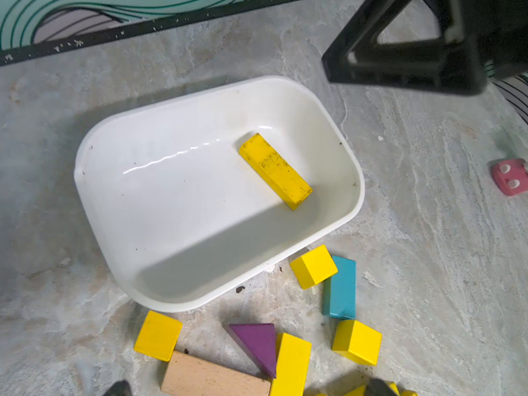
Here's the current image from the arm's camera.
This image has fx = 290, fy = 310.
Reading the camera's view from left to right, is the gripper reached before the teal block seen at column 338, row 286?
yes
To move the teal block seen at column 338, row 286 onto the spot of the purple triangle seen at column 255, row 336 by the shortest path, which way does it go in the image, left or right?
left
